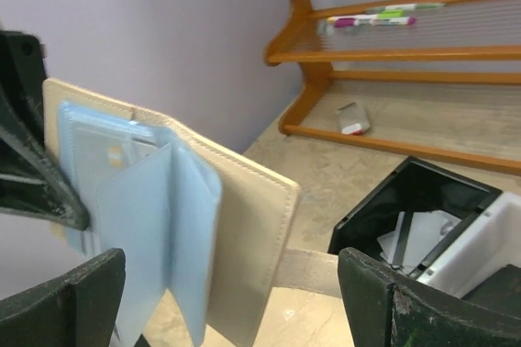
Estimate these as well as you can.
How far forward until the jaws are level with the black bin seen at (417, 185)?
25.4 centimeters

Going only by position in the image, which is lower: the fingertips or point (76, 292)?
point (76, 292)

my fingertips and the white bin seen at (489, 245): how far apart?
37.2 centimeters

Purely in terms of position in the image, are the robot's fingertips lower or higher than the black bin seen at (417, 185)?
lower

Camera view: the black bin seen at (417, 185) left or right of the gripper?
right

